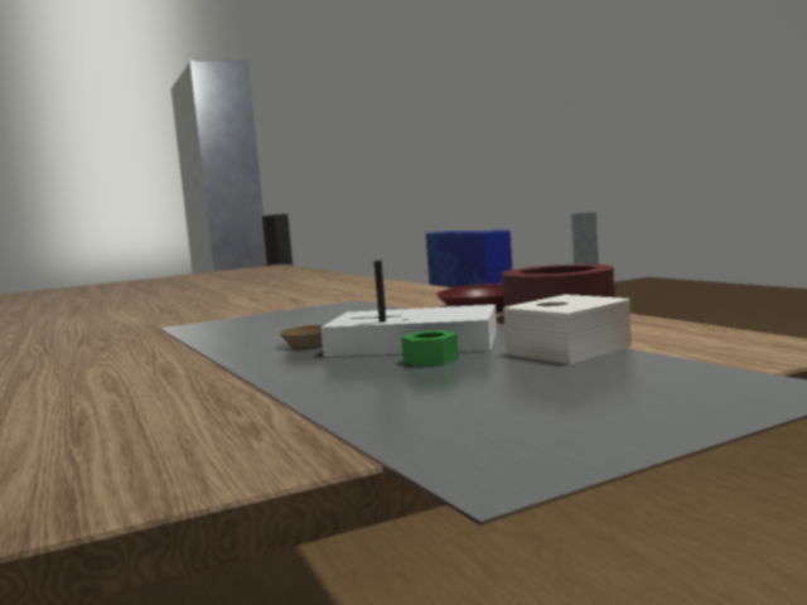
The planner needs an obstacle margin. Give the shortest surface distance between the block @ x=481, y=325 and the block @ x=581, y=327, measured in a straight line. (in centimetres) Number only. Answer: 2.1
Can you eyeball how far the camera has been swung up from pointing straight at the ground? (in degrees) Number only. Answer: 83
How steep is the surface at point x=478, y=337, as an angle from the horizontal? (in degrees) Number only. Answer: 90
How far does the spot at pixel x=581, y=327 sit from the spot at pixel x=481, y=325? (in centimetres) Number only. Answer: 9.1
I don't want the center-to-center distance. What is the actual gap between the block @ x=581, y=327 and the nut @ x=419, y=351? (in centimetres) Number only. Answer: 3.8
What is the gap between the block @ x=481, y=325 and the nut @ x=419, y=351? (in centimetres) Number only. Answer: 1.0
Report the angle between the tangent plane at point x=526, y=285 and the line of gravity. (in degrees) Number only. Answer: 0
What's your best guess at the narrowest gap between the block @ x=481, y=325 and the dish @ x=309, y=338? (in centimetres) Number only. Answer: 0.7
